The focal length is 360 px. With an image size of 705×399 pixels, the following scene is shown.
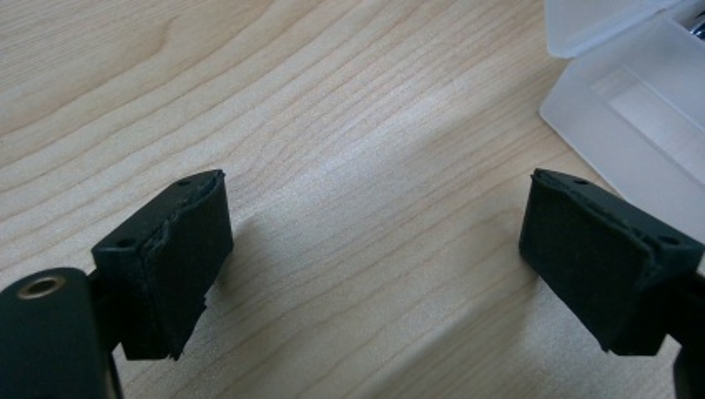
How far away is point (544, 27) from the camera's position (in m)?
0.137

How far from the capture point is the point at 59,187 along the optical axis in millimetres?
106

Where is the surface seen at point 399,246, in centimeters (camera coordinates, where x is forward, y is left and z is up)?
(10.0, -1.3, -1.3)

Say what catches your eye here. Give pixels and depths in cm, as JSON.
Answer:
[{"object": "table", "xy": [333, 100], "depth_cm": 12.1}]

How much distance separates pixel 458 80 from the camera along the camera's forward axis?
125 millimetres

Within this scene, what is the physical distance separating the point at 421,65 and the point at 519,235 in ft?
0.220

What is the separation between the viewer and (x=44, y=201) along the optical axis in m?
0.104

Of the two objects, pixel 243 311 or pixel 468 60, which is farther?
pixel 468 60

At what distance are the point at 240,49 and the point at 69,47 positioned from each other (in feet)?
0.203

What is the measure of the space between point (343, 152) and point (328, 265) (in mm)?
36

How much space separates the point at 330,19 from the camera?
0.136 meters

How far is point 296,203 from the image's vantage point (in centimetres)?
10.5

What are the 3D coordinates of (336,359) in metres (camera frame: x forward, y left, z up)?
(0.088, 0.004, -0.039)

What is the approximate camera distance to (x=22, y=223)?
4.00 inches

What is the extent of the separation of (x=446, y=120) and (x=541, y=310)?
0.062 meters

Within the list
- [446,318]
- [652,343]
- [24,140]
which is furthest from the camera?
[24,140]

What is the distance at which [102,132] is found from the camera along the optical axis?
0.114m

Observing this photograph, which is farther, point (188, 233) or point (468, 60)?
point (468, 60)
